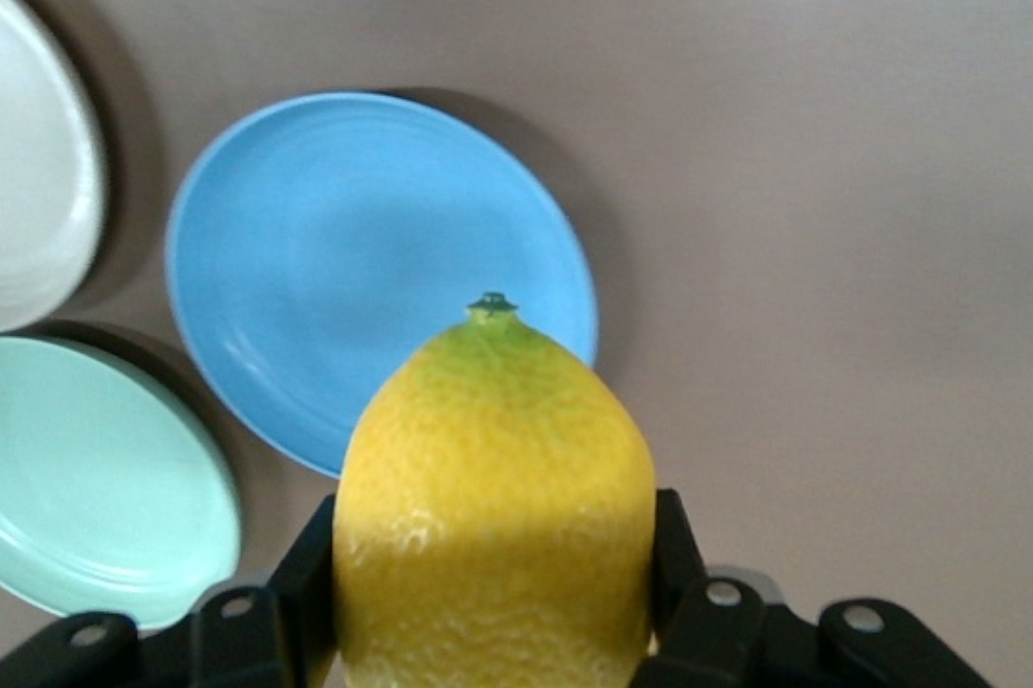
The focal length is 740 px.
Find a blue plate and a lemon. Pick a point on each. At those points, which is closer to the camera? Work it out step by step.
Blue plate: at (340, 226), depth ≈ 33.7 cm
Lemon: at (497, 486), depth ≈ 11.1 cm
Comparison: 11.1 < 33.7
Closer: lemon
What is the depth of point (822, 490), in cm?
36.0
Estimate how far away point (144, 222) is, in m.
0.360
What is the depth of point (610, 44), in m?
0.297
